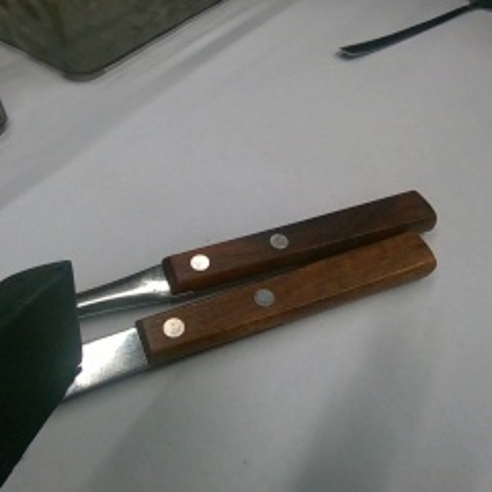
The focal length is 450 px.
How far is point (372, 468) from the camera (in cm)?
11.8
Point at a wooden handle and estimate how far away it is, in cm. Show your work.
Position in the image: (267, 302)
Endpoints: (280, 275), (294, 318)
Apparent size = √((294 - 280)² + (318 - 275)²) = 45 px
Actual size ≈ 1.4 cm
Distance from the camera = focal length · actual size / apparent size = 450 · 1.4 / 45 = 14.0 cm
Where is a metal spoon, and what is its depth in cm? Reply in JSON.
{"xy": [357, 50], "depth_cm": 24.2}
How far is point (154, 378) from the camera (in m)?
0.126
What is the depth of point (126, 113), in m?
0.194
